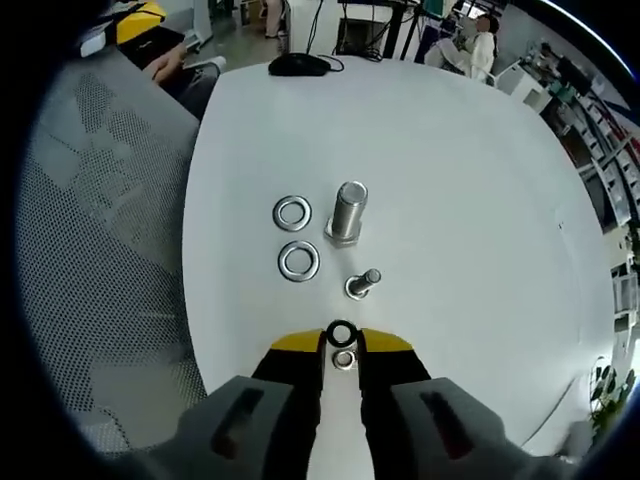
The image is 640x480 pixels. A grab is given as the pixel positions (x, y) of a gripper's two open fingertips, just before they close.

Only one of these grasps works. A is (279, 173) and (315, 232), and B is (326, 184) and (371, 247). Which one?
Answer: B

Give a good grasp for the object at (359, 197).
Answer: [[307, 231], [381, 202]]

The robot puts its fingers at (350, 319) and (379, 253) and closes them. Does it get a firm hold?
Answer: Yes

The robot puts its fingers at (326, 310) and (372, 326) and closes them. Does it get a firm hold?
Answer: No

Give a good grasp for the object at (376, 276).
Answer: [[354, 303], [374, 267]]

